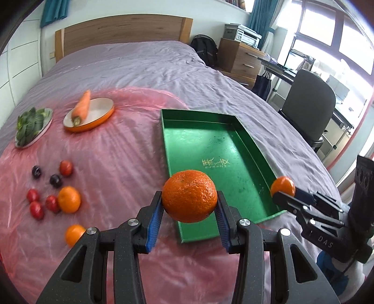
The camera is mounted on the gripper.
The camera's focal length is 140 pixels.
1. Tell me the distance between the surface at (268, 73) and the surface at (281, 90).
33.2cm
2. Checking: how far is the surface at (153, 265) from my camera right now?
14.1cm
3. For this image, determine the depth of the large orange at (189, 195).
9.4cm
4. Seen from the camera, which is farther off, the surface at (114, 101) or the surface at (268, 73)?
the surface at (268, 73)
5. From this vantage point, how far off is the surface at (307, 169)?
33.3cm
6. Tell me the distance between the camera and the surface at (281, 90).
143.1cm
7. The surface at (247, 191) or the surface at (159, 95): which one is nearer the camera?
the surface at (247, 191)
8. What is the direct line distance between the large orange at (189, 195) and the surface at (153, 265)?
12.9cm
